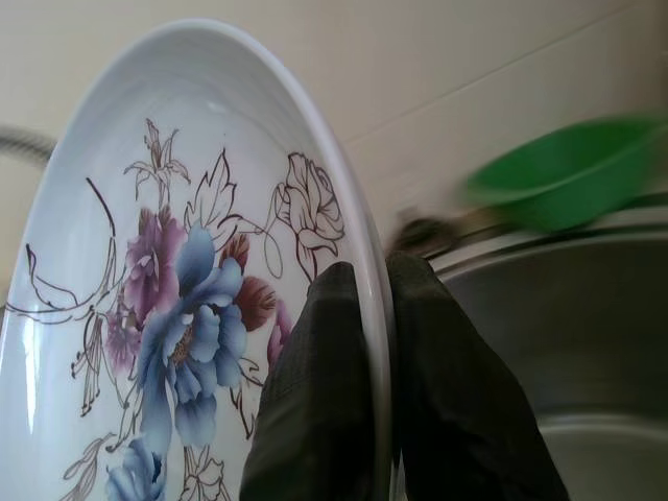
When the spot at pixel 506,271 and the spot at pixel 209,253 are compared by camera distance, the farther is the spot at pixel 506,271.
Of the spot at pixel 426,349 and the spot at pixel 242,264, the camera is closer to the spot at pixel 426,349.
The distance from the spot at pixel 506,271 to the spot at pixel 362,264 is 27 cm.
Judging by eye, the spot at pixel 362,264 is 7 cm from the camera.
In this image, the depth of the spot at pixel 520,72 is roughly 37 cm.
The distance between the lens and the spot at pixel 204,458 is 13 cm.
